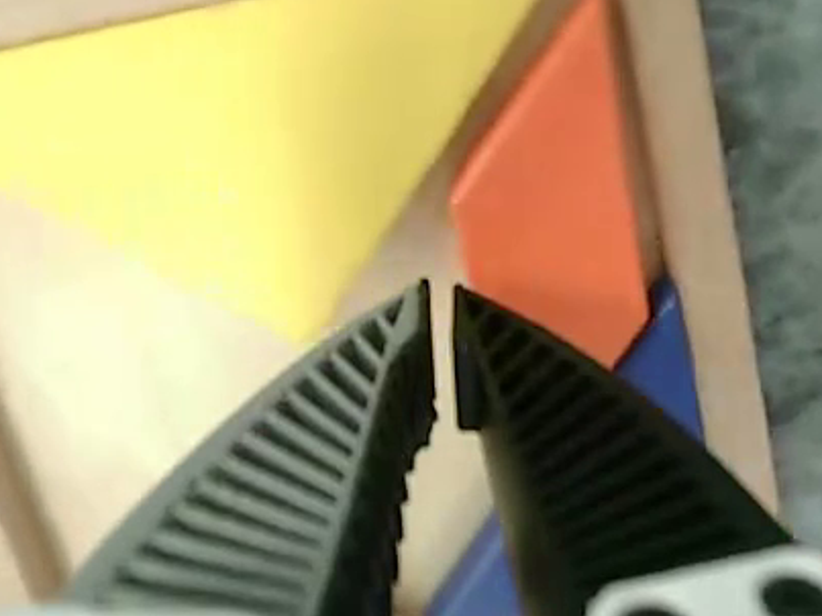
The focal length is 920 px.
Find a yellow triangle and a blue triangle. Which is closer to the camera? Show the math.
Yellow triangle: pixel (243, 143), depth ≈ 12.2 cm
Blue triangle: pixel (476, 598), depth ≈ 14.4 cm
Depths: 12.2 < 14.4
Closer to the camera: yellow triangle
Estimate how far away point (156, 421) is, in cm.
13.8
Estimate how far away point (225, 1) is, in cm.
11.9
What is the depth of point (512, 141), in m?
0.13
